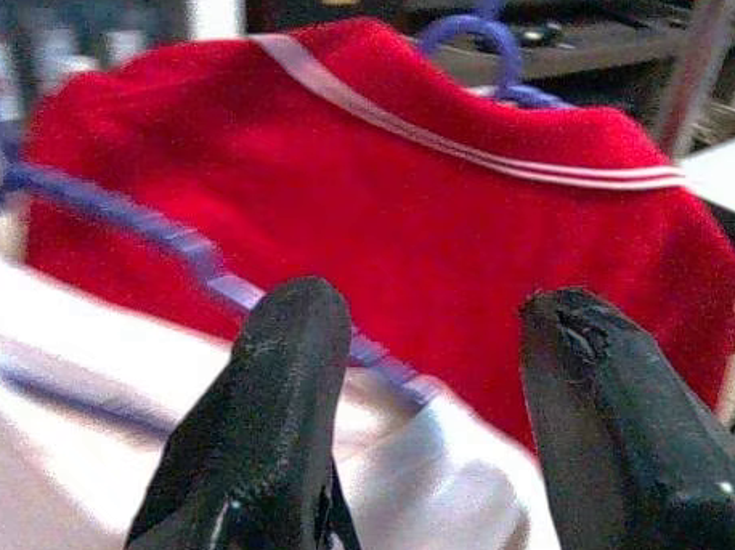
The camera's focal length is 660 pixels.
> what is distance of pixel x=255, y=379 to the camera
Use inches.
Its depth is about 2.7in.
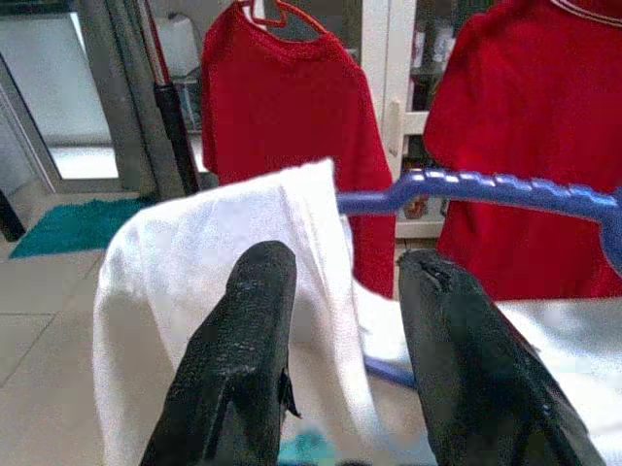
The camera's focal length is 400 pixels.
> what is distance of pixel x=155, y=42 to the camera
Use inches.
Its depth is about 18.0in.
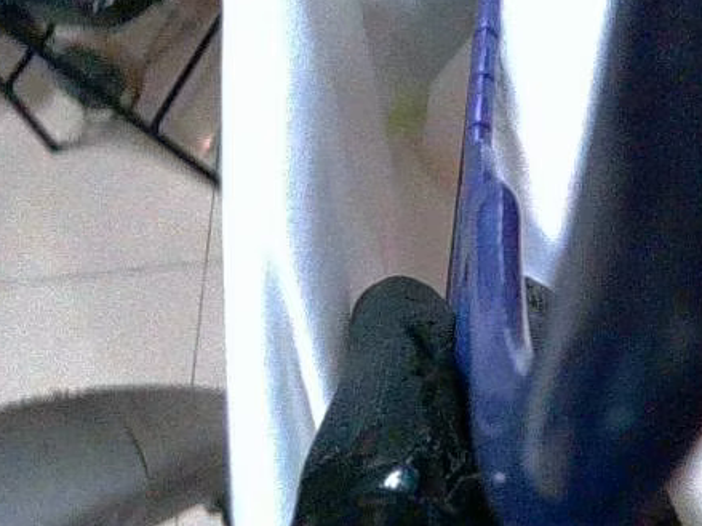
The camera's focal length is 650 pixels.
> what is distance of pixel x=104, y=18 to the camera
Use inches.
Its depth is about 30.5in.
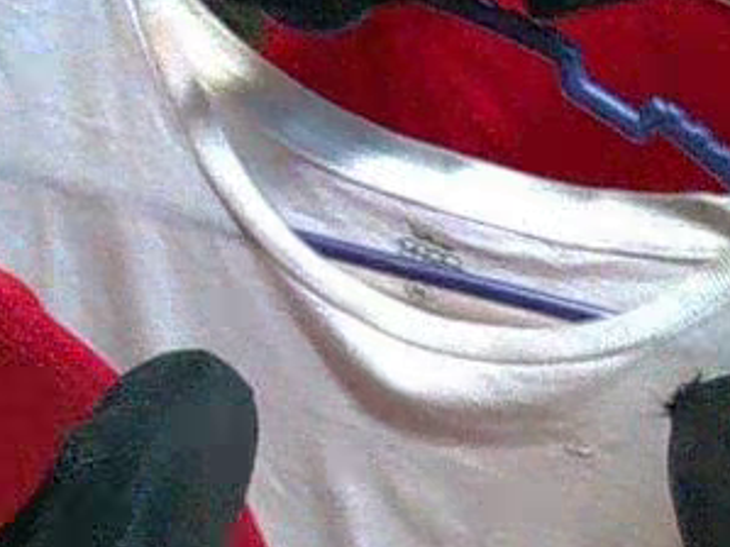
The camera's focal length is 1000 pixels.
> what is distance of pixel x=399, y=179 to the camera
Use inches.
Its depth is about 12.3in.
